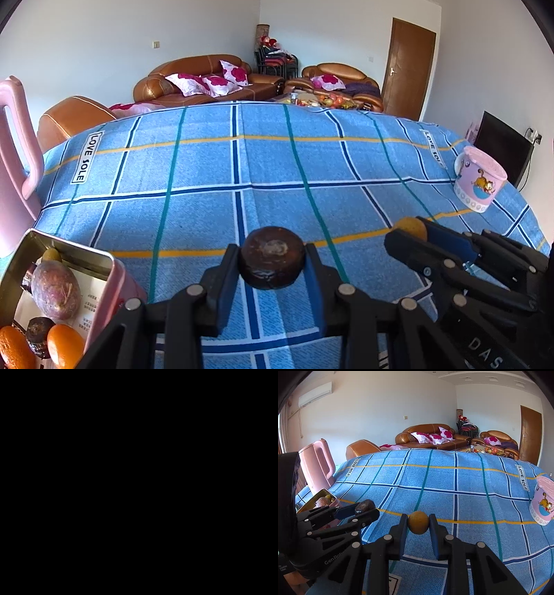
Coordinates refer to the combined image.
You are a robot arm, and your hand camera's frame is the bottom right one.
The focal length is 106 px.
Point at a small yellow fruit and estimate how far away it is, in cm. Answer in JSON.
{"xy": [418, 522], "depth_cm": 10.7}
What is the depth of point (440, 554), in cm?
6.2
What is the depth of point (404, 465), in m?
0.309
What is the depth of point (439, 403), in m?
2.590
